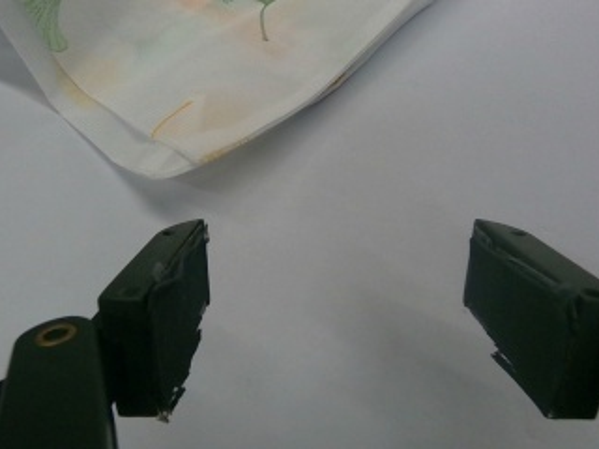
State how much farther from the camera the surface at x=36, y=152 is than the surface at x=124, y=309.
11.9 cm
How far is the surface at x=510, y=300 from me, looking through this camera?
8.0 cm
Would the surface at x=227, y=322 be farther from the viewpoint than the surface at x=143, y=68? Reply YES or NO.
NO
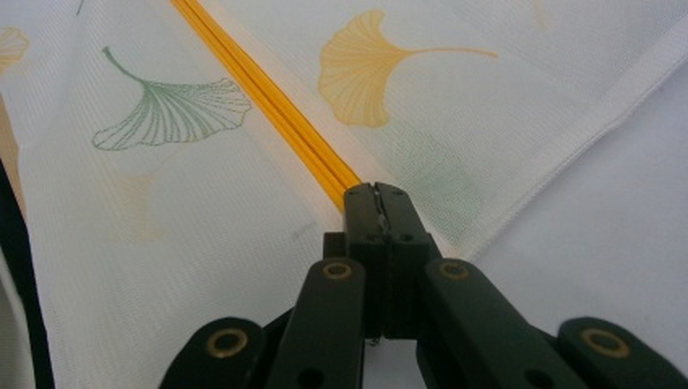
How far is the surface at x=597, y=274 from me, looking through this camera?
9.8 cm
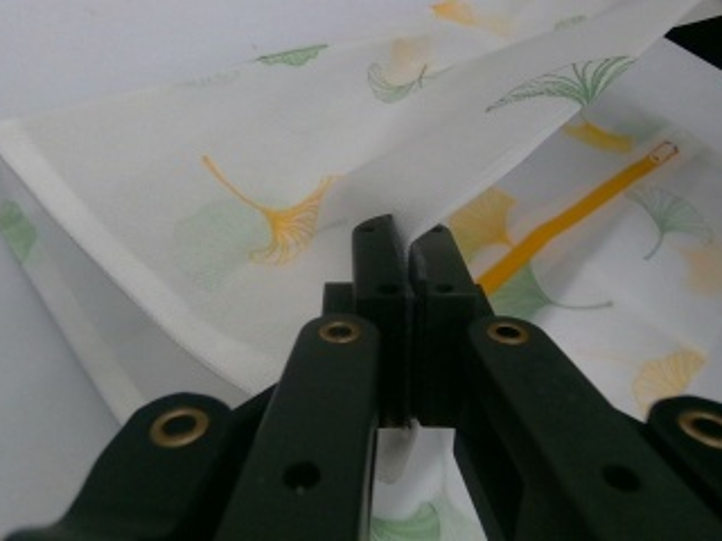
How far is the surface at x=524, y=368 from me, looking through this camera?
6.9 cm
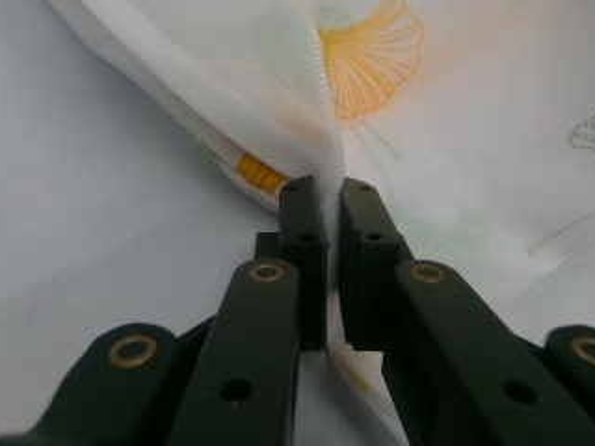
How far is the surface at x=413, y=381 from me, looking through this camera?
7.1 cm
